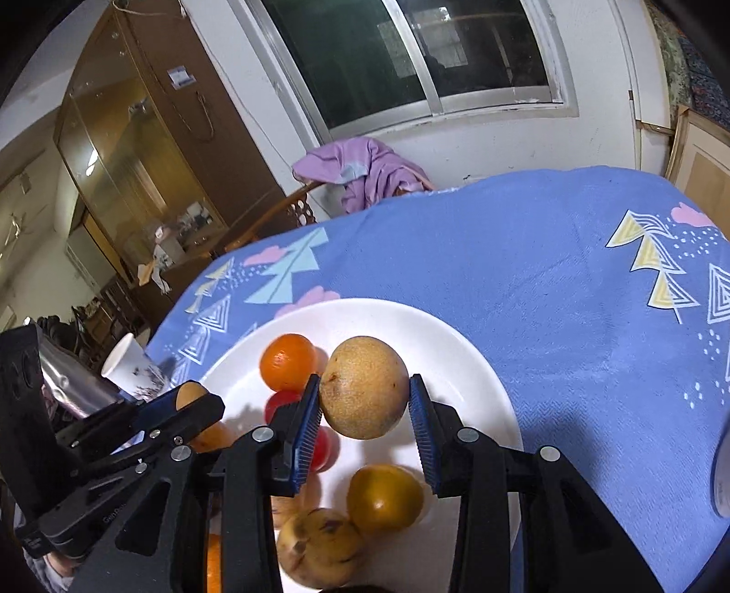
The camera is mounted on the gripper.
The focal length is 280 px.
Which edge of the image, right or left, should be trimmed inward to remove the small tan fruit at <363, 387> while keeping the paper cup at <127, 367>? right
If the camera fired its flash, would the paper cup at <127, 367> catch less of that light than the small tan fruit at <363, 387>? yes
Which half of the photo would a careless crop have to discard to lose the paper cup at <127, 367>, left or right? left
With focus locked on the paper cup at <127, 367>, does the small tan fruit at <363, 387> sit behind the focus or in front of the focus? in front of the focus
